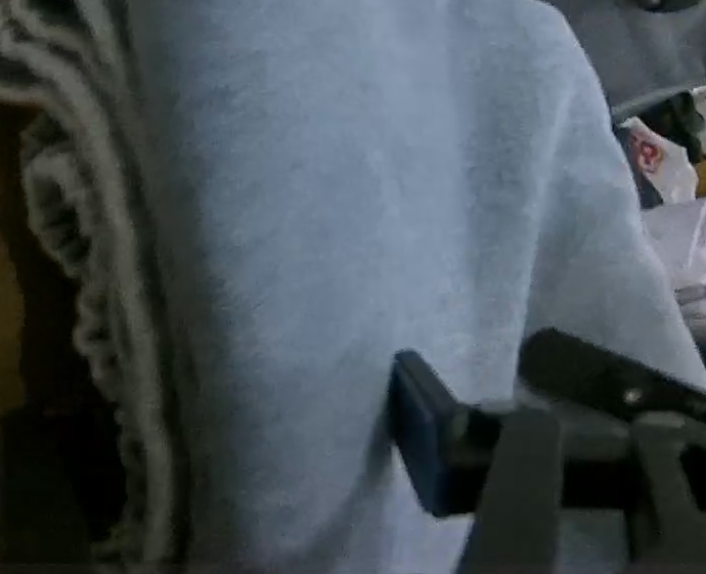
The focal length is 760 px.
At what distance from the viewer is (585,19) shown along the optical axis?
529 mm

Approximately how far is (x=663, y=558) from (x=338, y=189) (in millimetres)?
77

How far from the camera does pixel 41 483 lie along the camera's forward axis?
0.084 meters

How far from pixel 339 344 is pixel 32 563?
63 mm

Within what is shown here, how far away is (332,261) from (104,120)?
43 mm

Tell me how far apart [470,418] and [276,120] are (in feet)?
0.178

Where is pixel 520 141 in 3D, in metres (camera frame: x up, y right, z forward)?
(0.036, 0.043, 0.188)

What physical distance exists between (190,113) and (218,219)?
0.053 feet

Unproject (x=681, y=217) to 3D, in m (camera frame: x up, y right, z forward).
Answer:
(0.033, 0.179, 0.384)

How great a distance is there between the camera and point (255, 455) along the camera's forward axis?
0.110 metres

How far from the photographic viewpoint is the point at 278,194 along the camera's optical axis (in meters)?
0.114

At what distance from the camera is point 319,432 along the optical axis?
11.6 centimetres

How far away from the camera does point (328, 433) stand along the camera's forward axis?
0.118 metres

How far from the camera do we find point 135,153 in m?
0.114

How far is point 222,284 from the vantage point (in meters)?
0.108

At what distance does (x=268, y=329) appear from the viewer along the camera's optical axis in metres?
0.111

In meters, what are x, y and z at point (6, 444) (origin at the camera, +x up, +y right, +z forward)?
(-0.022, -0.045, 0.092)
